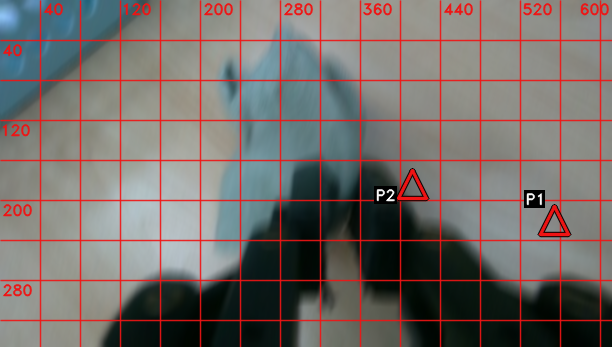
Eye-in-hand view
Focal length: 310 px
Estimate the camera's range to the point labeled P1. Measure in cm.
13.3cm.
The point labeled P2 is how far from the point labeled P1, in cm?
6.1cm.
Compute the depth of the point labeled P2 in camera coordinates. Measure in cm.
14.1cm.
